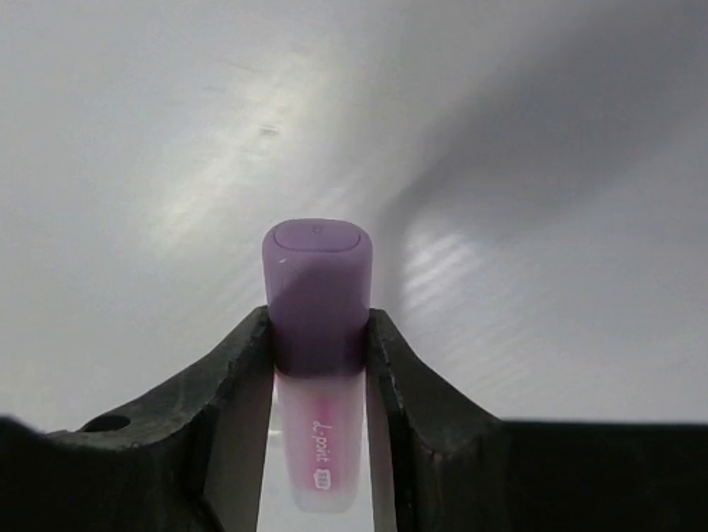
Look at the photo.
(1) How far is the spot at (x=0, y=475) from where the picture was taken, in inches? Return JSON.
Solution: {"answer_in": 1.4}
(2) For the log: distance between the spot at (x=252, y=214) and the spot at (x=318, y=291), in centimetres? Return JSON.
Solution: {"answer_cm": 8.3}
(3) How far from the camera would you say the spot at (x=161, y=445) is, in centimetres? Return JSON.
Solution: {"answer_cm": 6.1}
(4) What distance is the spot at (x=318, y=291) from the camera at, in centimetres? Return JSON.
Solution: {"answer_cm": 12.2}
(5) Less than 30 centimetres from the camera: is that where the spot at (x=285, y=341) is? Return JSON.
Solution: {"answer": true}
